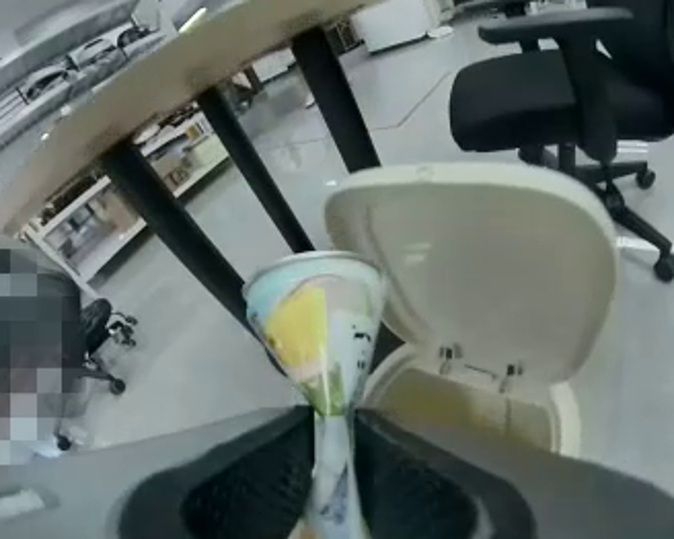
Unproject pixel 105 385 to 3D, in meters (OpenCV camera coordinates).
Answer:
(-1.021, 0.524, 1.142)

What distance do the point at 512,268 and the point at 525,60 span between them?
843 mm

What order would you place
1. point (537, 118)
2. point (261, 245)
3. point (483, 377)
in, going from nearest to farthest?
1. point (483, 377)
2. point (537, 118)
3. point (261, 245)

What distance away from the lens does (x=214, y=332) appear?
44.49 inches

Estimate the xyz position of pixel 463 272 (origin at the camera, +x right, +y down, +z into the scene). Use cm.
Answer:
(8.2, 0.2, 19.2)

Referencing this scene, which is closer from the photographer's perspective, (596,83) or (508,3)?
(596,83)

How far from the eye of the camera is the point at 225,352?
1.029 meters

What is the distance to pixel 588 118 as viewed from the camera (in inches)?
15.46

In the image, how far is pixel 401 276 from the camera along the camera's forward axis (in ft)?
0.760

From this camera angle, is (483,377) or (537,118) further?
(537,118)

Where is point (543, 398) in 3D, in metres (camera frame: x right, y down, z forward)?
(0.194, 0.122, 0.250)

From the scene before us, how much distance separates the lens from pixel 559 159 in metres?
0.685

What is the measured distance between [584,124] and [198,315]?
54.68 inches

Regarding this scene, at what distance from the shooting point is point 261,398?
0.844 m

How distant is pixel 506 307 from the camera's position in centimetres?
19.5

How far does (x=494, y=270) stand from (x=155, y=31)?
3176 millimetres

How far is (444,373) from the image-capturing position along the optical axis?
307mm

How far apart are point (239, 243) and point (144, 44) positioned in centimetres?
205.8

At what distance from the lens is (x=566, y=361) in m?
0.198

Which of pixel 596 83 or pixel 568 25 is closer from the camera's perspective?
pixel 568 25

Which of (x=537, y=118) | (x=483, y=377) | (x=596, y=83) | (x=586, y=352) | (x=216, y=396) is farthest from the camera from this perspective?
(x=216, y=396)

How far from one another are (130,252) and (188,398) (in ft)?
6.110

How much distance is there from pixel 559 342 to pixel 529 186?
0.135 metres
